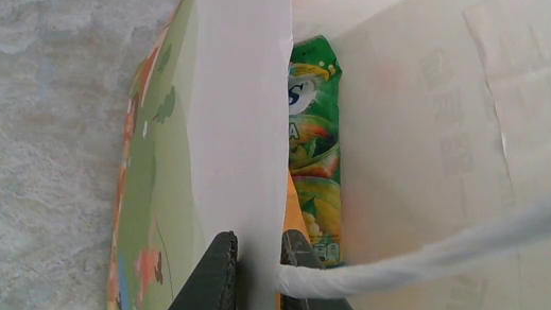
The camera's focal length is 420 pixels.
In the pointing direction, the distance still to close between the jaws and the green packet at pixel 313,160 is 16.5 cm.
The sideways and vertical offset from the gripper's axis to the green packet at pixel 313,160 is 3.9 cm right and 8.8 cm down.
